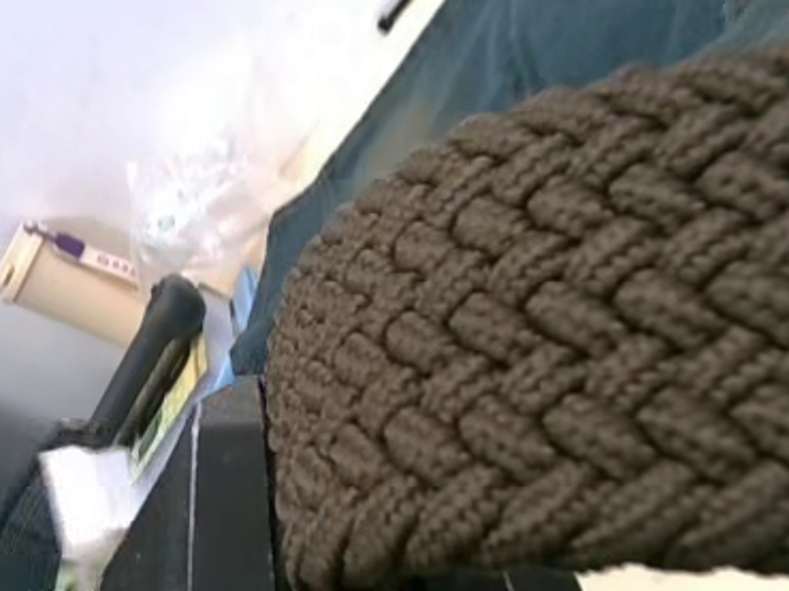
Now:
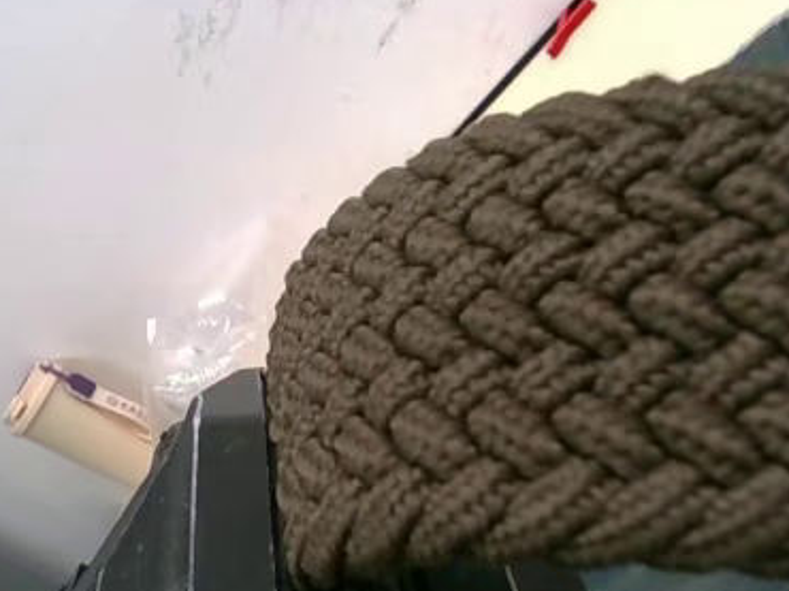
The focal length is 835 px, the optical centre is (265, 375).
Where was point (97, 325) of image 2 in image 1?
[77, 179]
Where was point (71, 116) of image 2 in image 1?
out of view
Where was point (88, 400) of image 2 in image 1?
[77, 260]
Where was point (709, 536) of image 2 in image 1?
on the gripper
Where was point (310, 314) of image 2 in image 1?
on the gripper
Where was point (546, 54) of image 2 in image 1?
out of view
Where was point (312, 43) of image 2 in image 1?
out of view
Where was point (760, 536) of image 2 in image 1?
on the gripper
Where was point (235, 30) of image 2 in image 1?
out of view
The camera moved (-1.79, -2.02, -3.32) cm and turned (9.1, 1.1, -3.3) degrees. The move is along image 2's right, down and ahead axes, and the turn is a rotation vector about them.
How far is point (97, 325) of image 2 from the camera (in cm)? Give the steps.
Same point in image 1: (77, 179)
Lens distortion: small
Corrected for the turn = (77, 179) rotated by (-9.1, -1.1, 3.3) degrees = (73, 304)
Disparity in x = 73 - 97 = -24 px
Pixels from centre = 73 - 265 = -192 px
Depth = (focal length * move right - pixels from centre * move ahead) / disparity = (835 * (-1.79) - (-192) * (-3.32)) / (-24) = (-1494.65 - 637.44) / (-24) = -2132.09 / (-24) = 88.8 cm
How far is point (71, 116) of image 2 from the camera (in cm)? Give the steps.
Same point in image 1: out of view, so can't triangulate
Depth ~ 76.5 cm
